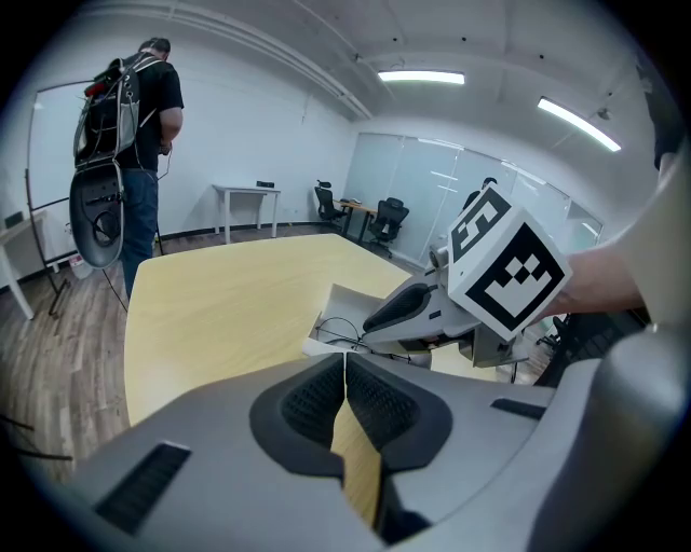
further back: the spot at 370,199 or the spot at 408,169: spot at 370,199
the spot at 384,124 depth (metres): 2.87
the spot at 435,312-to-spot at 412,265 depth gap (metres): 3.17
